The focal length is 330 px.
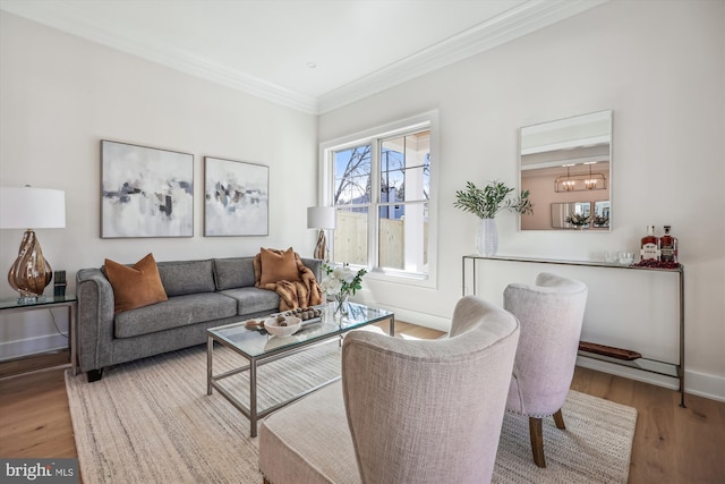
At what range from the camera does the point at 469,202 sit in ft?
10.1

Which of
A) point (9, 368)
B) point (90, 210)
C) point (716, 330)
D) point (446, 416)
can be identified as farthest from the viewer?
point (90, 210)

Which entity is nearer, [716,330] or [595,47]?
[716,330]

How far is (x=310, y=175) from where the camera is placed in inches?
194

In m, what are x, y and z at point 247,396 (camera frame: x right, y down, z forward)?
(-0.75, 1.00, 2.15)

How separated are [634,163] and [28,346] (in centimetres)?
510

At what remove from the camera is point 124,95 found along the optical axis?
3260 millimetres

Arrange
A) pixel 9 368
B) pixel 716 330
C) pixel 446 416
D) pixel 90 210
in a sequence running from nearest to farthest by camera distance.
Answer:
pixel 446 416 < pixel 716 330 < pixel 9 368 < pixel 90 210

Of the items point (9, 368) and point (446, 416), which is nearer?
point (446, 416)

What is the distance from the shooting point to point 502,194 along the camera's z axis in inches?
117

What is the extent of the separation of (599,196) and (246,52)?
3630 millimetres

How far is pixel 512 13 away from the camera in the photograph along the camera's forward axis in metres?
2.86

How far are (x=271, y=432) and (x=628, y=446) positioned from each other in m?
1.80

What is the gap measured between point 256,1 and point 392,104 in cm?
180

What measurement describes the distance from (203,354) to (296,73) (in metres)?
3.25

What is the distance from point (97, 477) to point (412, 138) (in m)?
3.93

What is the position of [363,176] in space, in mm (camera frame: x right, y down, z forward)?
(8, -907, 4570)

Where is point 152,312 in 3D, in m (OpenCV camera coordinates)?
(-1.64, 0.55, 2.58)

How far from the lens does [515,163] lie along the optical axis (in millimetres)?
3006

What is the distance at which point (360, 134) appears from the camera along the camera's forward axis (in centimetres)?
433

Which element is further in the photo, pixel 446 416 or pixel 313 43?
pixel 313 43

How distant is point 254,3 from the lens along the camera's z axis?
2.78m

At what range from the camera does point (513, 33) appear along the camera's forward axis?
301 cm
